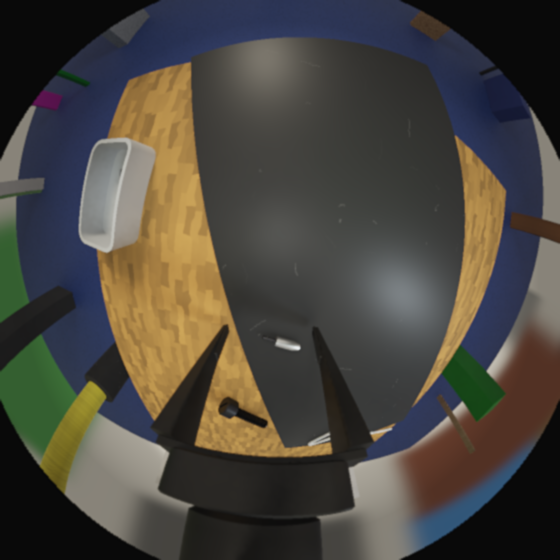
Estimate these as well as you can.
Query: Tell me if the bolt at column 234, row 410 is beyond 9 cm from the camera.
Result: yep
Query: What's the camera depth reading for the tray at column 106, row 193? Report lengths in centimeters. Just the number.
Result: 12.4
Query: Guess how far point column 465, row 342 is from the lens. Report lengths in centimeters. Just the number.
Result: 135.8
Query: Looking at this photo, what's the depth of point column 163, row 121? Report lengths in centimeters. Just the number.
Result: 10.8
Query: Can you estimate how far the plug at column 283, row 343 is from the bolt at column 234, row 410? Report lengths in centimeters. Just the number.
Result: 12.9
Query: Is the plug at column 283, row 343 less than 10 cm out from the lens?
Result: nope
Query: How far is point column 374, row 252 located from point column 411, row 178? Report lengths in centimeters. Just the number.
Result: 8.4
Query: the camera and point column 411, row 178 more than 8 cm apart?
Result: yep
